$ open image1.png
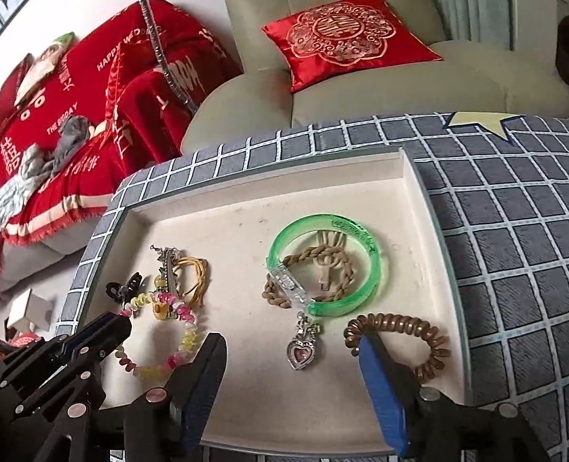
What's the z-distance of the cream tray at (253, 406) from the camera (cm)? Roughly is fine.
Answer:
The camera is 15 cm from the cream tray at (253, 406).
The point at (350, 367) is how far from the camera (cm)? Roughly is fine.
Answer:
Somewhere near 15 cm.
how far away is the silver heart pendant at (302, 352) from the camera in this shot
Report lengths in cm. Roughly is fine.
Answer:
Looks like 16 cm.
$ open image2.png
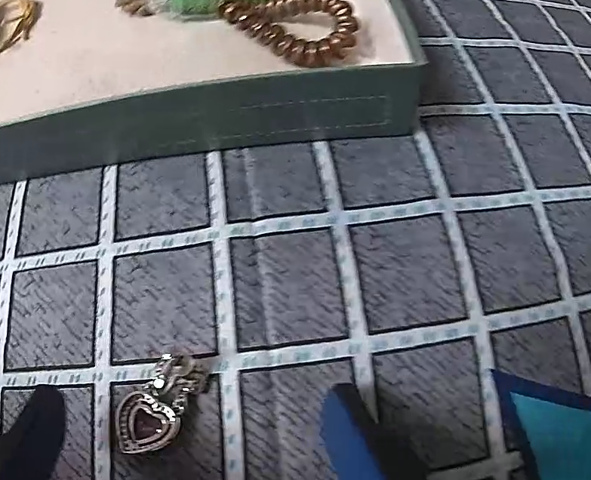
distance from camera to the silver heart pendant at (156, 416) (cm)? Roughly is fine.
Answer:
Its depth is about 12 cm.
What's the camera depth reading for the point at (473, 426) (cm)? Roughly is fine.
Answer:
I'd estimate 12 cm.
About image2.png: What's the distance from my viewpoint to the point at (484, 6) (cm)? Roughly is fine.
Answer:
I'd say 22 cm.
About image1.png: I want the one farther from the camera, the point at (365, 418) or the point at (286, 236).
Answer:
The point at (286, 236) is deeper.
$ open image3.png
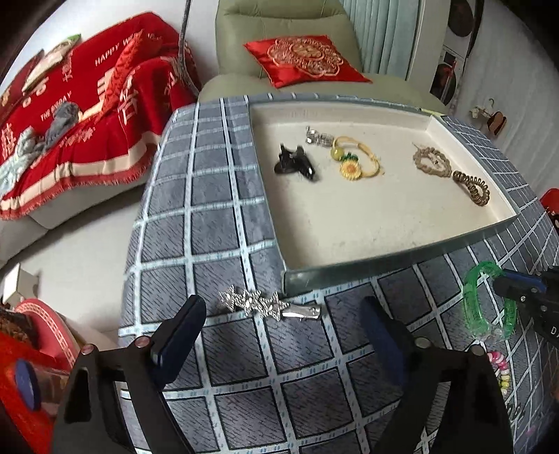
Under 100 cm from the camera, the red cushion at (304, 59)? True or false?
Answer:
true
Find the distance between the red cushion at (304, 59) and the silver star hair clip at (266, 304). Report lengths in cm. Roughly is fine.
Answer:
I get 87 cm.
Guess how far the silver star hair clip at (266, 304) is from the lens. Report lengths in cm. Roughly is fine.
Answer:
12 cm from the camera.
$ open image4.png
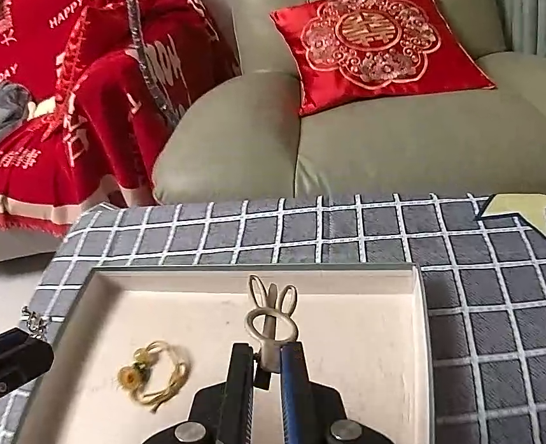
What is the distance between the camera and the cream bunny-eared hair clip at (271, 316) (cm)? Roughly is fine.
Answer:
14 cm or so.
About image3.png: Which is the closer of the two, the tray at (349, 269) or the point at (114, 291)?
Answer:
The tray at (349, 269) is in front.
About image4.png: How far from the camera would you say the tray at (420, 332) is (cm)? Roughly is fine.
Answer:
It's 25 cm away.
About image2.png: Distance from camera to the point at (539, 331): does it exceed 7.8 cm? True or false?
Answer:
true
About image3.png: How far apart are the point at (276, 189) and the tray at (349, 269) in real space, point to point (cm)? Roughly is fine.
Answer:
About 9 cm.
